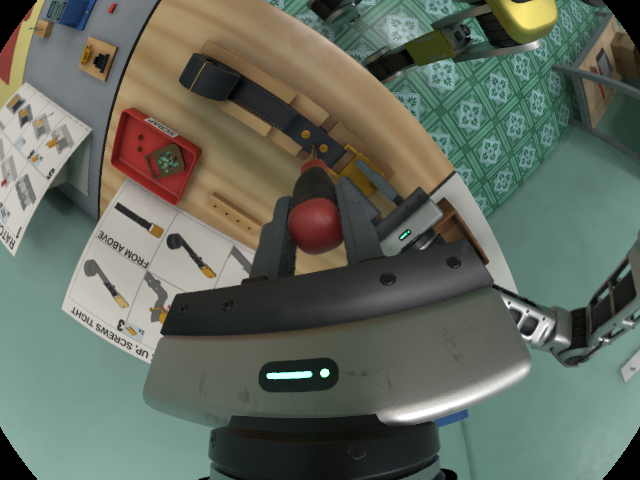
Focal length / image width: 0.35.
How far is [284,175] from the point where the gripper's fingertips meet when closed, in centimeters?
23.2

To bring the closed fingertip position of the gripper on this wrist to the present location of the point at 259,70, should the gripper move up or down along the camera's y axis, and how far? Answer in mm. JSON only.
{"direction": "up", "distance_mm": 187}

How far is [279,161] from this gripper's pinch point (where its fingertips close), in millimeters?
227

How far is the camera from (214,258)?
40.5cm

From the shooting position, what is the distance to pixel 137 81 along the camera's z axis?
8.62 inches

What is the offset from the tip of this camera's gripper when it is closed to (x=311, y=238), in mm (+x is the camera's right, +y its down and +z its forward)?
(-2, 25, -32)

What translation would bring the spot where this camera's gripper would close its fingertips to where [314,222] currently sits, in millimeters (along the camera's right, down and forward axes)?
(0, 17, -36)

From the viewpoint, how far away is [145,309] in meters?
0.305

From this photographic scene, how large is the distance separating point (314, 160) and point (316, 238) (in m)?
0.093

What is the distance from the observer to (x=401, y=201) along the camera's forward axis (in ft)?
0.901

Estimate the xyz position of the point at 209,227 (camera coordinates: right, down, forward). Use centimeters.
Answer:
(-22.2, -2.5, 41.1)

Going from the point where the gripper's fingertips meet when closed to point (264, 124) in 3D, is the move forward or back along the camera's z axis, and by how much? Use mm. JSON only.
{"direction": "forward", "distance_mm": 115}

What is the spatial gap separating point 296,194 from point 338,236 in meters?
0.040

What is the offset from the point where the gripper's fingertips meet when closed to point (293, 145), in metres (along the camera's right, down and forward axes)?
(-0.035, -0.110, 0.149)

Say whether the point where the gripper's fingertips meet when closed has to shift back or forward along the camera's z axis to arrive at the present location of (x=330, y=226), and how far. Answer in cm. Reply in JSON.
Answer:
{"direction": "back", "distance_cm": 3.5}

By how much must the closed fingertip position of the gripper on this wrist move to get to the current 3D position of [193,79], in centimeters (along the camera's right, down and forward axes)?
(-13.5, -14.9, 2.1)

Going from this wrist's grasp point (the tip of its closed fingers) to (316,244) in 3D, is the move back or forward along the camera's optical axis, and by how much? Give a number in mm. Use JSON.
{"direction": "back", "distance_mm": 30}

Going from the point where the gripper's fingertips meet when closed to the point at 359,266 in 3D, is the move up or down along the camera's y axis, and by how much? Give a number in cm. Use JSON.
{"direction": "down", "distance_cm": 3.4}

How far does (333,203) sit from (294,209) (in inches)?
0.86

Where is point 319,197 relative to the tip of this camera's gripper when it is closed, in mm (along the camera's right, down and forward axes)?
(3, 3, -29)
